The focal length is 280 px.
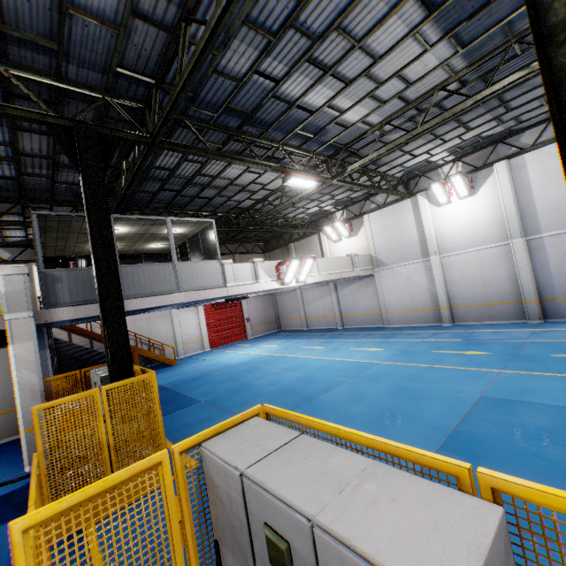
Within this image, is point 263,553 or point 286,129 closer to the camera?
point 263,553

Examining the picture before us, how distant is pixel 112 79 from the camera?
21.9ft

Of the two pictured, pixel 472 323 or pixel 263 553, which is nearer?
pixel 263 553

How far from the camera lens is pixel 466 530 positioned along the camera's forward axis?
4.12ft

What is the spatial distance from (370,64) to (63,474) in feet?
38.2

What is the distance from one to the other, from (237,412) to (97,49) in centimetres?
982

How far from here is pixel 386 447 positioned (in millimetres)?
1926

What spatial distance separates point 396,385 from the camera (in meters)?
8.88

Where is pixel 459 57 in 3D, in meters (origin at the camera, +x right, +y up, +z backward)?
(5.02, 6.42, -8.05)

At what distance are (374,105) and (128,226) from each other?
1007 centimetres

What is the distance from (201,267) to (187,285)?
0.97 m

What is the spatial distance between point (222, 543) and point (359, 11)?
30.2 ft

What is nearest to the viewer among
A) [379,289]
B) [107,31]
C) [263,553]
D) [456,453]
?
[263,553]

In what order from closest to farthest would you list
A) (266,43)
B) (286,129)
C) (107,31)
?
(107,31) → (266,43) → (286,129)

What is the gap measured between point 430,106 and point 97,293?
11256 millimetres

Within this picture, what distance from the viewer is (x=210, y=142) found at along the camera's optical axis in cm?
994

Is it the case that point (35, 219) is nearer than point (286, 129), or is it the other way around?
point (35, 219)

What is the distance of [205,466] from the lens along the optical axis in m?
2.43

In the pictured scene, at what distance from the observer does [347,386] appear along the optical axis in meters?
9.49

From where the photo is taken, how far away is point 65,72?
6.39 m

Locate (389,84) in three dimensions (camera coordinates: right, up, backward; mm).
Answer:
(3268, 6089, -8680)

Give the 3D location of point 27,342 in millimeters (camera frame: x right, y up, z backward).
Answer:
(-6973, -1631, -7734)

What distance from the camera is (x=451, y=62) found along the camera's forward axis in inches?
323
